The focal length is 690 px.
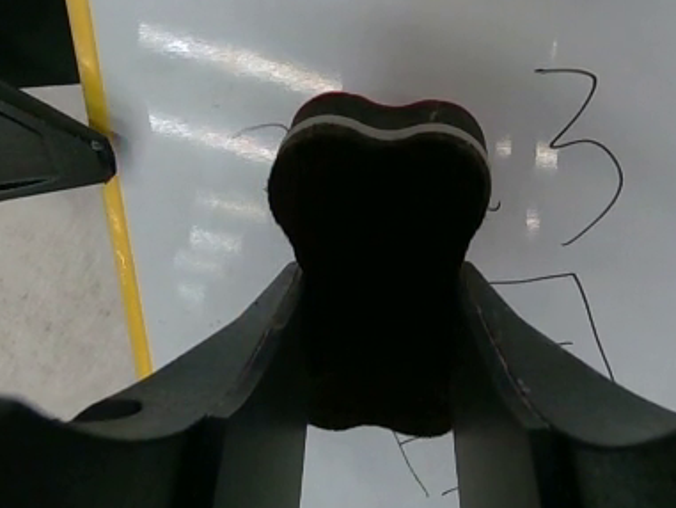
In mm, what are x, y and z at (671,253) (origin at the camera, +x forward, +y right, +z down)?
(192, 96, 0)

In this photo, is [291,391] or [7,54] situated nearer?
[291,391]

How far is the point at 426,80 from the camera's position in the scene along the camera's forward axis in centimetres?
17.6

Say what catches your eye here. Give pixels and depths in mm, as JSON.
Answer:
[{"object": "eraser", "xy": [378, 183], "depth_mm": 124}]

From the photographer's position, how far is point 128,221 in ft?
0.697

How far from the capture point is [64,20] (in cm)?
23.4

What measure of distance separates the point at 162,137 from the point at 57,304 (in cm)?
18.1

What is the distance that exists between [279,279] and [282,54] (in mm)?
71

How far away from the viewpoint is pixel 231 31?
17.6 centimetres

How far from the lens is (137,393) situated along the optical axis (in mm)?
83

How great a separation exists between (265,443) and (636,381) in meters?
0.164

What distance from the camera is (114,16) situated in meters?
0.178

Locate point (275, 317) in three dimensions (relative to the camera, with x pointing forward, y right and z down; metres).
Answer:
(0.111, -0.010, 0.010)

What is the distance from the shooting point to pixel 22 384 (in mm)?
343

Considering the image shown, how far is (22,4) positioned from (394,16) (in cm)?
13.7

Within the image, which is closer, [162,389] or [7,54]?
[162,389]

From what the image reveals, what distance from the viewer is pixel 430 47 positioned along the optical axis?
0.171m

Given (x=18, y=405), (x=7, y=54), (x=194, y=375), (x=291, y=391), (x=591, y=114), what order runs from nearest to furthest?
(x=18, y=405)
(x=194, y=375)
(x=291, y=391)
(x=591, y=114)
(x=7, y=54)
